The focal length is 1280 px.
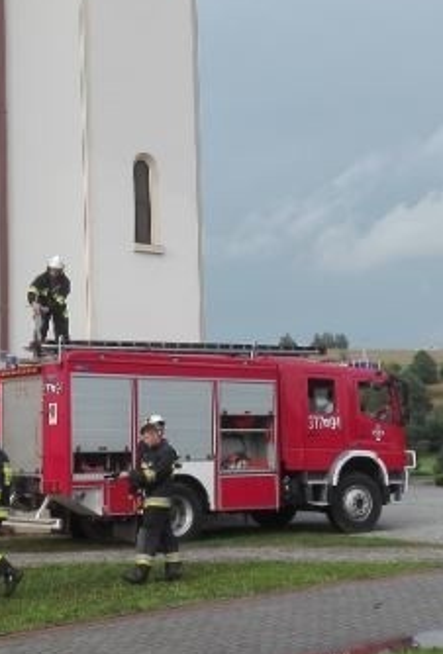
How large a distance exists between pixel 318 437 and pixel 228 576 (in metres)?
5.99

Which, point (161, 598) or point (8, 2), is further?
point (8, 2)

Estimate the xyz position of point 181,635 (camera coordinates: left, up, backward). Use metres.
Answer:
(0.32, -2.46, -10.11)

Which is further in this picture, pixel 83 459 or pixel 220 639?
pixel 83 459

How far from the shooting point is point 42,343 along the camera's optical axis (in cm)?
1704

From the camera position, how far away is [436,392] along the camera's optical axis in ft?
199

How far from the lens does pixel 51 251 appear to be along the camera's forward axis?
66.9ft

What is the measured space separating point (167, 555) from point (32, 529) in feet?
14.7

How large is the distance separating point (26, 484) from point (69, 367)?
1.72m

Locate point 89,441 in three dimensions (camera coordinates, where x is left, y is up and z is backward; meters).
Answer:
(1.73, -1.50, -16.67)

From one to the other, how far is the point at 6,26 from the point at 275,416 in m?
7.49

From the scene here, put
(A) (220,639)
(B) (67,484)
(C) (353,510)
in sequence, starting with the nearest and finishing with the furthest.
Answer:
(A) (220,639) → (B) (67,484) → (C) (353,510)

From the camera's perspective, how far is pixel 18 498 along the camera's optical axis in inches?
669

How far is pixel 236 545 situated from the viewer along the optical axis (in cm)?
1754

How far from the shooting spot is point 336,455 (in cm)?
1937

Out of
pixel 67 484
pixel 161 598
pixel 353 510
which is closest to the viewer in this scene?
pixel 161 598

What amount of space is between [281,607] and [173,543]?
2291mm

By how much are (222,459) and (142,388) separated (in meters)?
1.79

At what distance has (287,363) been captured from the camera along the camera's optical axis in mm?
19252

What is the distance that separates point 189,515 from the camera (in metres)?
17.7

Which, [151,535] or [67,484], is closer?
[151,535]

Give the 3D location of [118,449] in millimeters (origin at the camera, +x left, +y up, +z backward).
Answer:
(1370, -1633, -16951)

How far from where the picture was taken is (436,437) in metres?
48.0
